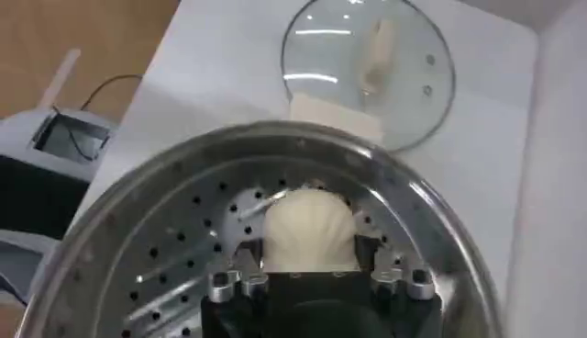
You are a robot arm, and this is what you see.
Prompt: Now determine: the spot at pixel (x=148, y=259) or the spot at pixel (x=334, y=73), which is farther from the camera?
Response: the spot at pixel (x=334, y=73)

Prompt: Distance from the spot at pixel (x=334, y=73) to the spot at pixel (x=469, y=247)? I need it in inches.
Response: 14 in

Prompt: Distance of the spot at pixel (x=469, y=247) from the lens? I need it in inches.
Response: 8 in

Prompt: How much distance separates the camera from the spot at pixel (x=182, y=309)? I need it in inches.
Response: 9 in

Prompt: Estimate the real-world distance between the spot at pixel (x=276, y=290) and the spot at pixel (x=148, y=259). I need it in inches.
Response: 7 in

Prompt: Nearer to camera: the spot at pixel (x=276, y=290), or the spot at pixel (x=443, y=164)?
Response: the spot at pixel (x=276, y=290)

